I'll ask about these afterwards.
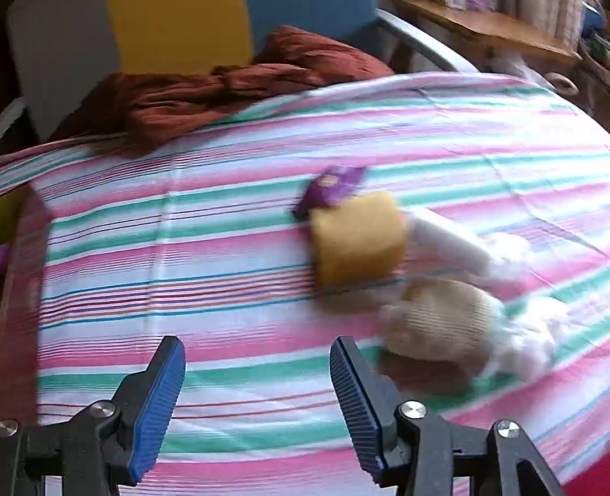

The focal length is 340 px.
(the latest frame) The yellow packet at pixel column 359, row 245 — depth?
It's about 236 millimeters away.
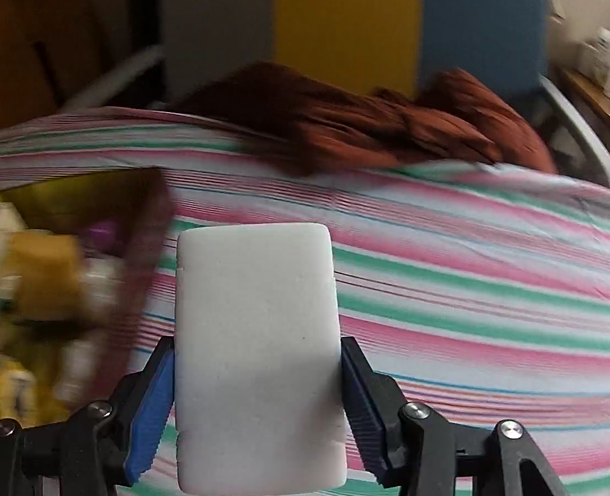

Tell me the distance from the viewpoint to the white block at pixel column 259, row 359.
105 millimeters, roughly.
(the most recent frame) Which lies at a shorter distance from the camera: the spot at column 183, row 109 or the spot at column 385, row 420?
The spot at column 385, row 420, it seems.
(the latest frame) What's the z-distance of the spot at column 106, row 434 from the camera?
It's roughly 62 millimeters from the lens.
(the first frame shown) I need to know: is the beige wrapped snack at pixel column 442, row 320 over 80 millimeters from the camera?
Yes
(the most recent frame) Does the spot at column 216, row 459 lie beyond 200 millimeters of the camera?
No
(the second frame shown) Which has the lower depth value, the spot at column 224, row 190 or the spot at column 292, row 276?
The spot at column 292, row 276, I think.
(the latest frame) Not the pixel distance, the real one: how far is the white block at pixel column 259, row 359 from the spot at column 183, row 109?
Around 705 millimeters.
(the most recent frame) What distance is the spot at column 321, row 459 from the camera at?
Estimated at 96 millimeters.
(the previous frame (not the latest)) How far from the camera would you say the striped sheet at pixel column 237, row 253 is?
About 274 millimeters from the camera.
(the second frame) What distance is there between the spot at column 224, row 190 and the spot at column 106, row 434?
About 309 millimeters, straight-line.
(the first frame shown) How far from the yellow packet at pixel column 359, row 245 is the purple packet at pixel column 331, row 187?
Roughly 60 millimeters in a straight line.
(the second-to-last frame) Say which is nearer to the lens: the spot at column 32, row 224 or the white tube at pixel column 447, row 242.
The closer one is the white tube at pixel column 447, row 242.
